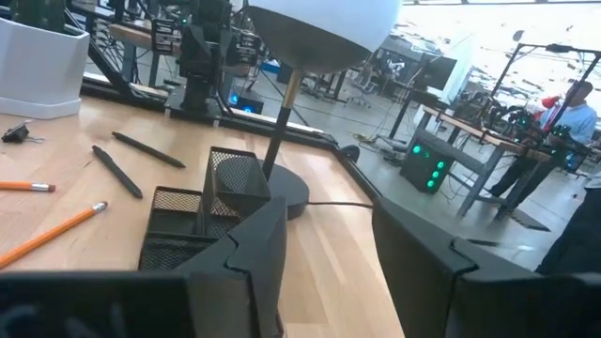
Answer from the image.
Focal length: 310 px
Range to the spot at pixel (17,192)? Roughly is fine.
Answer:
13in
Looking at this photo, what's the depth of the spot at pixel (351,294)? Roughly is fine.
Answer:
14in
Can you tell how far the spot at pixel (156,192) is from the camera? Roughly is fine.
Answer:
15in
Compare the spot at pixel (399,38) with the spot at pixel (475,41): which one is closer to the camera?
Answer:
the spot at pixel (475,41)
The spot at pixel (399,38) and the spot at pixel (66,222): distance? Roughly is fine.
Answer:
203in
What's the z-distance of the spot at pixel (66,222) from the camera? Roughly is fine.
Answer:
12in
